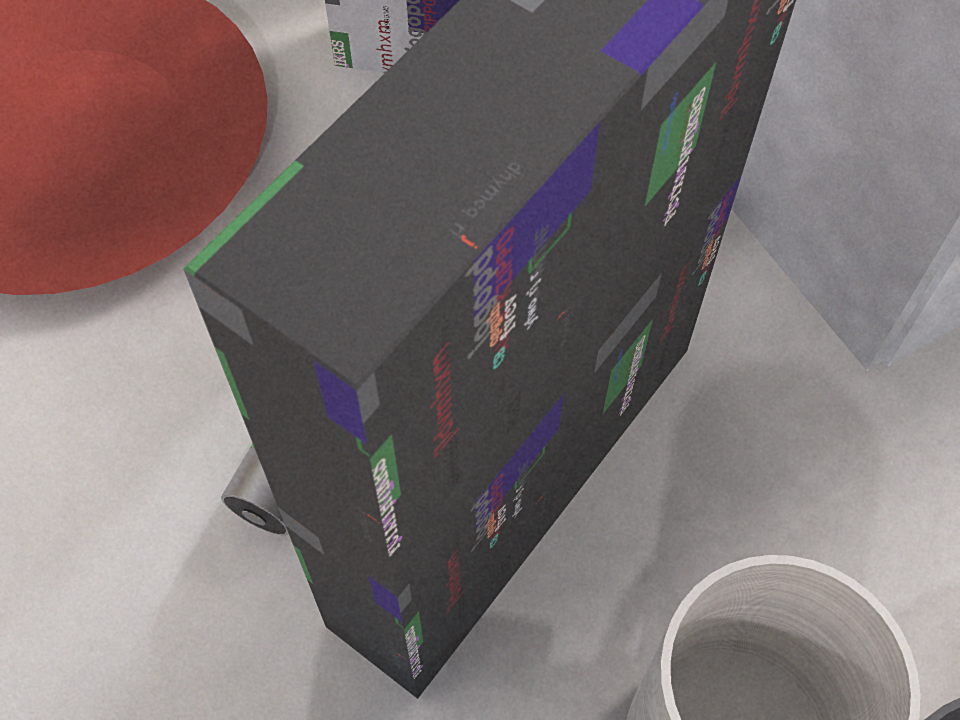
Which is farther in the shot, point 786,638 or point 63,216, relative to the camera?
point 63,216

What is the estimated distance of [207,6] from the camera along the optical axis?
0.657 metres

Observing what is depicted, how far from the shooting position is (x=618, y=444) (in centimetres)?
55.7

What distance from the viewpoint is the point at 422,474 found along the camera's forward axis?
1.076ft

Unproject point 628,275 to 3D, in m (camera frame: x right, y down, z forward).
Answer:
(0.048, -0.027, 0.397)

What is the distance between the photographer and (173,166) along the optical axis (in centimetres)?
62.5

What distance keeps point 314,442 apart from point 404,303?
5.9 cm

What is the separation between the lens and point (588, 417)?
1.546ft

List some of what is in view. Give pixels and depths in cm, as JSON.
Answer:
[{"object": "box", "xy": [480, 292], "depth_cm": 28.5}]

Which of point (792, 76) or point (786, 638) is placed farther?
point (792, 76)

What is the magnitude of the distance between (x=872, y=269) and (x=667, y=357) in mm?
96

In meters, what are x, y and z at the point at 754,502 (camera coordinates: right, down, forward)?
(0.121, 0.063, 0.543)

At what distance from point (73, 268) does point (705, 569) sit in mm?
324

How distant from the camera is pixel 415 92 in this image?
0.954 ft

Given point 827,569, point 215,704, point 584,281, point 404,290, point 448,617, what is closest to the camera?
point 404,290

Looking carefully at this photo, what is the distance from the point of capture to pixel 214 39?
0.650m

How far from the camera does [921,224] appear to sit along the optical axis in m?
0.486

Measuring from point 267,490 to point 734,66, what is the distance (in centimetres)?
26.3
